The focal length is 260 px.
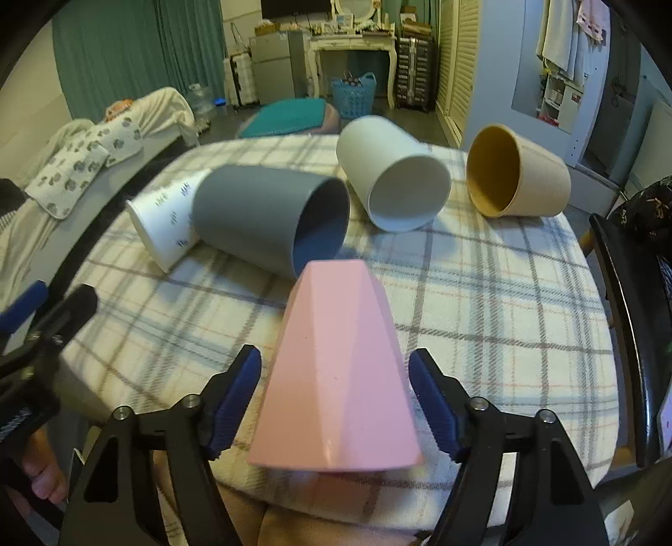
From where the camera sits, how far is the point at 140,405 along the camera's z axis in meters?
0.124

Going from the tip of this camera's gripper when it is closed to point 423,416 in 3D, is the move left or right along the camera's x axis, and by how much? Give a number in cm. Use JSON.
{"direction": "right", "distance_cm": 4.6}

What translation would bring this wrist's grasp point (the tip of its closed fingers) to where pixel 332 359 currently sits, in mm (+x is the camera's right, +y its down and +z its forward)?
(-2, -9, -41)

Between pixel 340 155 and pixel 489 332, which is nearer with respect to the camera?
pixel 489 332

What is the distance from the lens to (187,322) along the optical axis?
163mm

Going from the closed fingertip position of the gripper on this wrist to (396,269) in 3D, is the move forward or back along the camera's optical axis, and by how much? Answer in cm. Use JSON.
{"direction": "forward", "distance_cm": 5.1}

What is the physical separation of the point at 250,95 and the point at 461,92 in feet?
6.590

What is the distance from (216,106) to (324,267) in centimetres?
326.0

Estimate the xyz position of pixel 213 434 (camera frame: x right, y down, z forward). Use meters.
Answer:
(-0.037, 0.045, 0.061)

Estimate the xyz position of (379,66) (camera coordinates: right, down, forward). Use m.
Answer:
(0.390, -1.929, 1.698)

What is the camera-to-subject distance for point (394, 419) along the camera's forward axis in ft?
0.243

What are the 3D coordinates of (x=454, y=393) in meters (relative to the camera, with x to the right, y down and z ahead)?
(0.041, 0.039, 0.077)

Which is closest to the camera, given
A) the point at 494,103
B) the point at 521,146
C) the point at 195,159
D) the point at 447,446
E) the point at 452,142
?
the point at 447,446

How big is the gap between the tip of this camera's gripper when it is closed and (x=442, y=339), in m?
0.067

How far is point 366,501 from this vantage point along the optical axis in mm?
95

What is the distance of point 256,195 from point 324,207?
55 millimetres

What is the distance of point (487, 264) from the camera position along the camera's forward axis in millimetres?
178

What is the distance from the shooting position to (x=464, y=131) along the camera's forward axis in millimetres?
980

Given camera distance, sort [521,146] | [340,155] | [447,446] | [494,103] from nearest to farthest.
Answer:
[447,446] → [521,146] → [340,155] → [494,103]

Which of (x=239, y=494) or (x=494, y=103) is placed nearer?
(x=239, y=494)

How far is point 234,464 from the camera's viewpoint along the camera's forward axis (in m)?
0.108

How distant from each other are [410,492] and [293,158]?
0.336m

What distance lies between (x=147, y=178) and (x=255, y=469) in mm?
1842

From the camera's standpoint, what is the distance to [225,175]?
0.503ft

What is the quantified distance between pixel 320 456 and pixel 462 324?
125 millimetres

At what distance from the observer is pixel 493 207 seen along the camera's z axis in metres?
0.216

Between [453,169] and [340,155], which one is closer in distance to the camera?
[340,155]
